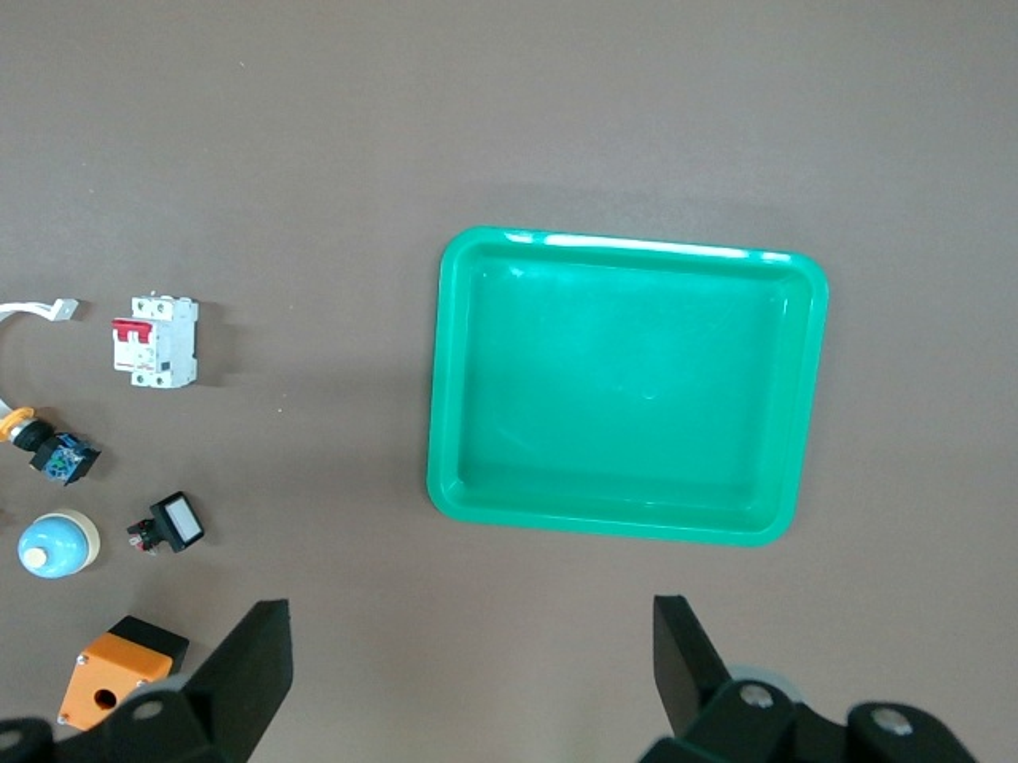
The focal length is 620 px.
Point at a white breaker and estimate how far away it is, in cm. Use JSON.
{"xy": [153, 340], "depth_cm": 50.6}
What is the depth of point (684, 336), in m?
0.555
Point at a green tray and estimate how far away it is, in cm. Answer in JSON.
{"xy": [624, 390], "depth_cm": 56.4}
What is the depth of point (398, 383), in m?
0.570
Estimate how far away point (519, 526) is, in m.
0.587
